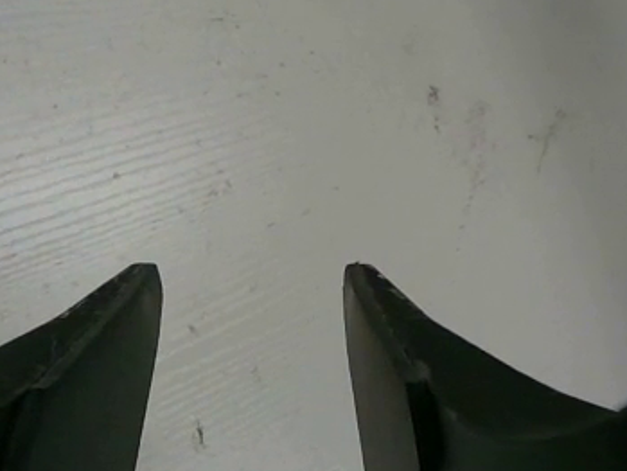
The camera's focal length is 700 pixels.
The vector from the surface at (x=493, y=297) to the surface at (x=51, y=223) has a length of 203 millimeters.
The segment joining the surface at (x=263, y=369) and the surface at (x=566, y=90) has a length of 262 millimeters.
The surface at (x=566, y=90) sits 410 millimeters from the camera.
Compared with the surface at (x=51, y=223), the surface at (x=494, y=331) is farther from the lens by 104 millimeters.
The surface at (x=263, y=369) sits 254 millimeters from the camera.
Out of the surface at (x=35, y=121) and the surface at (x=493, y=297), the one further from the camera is the surface at (x=493, y=297).
